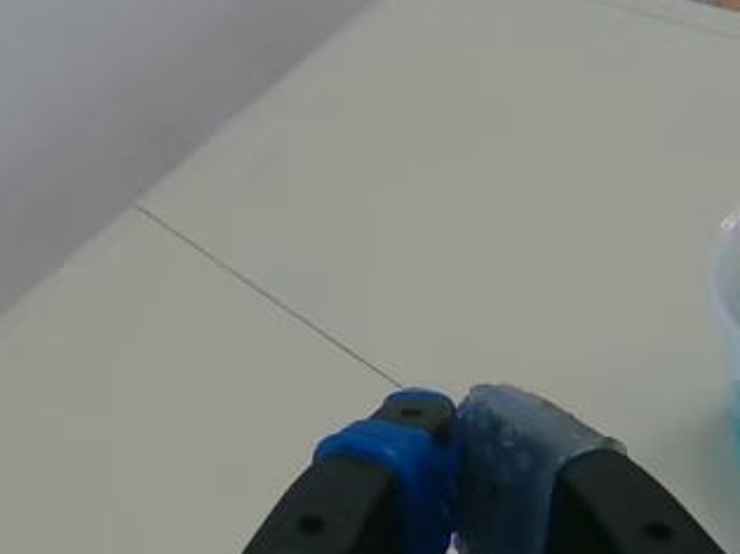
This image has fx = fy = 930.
Between the surface at (78,367) and the surface at (34,1), the object deeper in the scene is the surface at (34,1).
Weighing the surface at (219,238) against the surface at (172,519) for camera distance, the nearer is the surface at (172,519).
Measured from the camera, the surface at (630,266) is 399 millimeters away.
The real-world distance between the surface at (630,266) and the surface at (78,367) is approximately 271 millimeters.
The direct distance between the surface at (34,1) and the surface at (459,217) works out to 332 millimeters.
The distance between the lens and the surface at (71,440) is 431 millimeters.
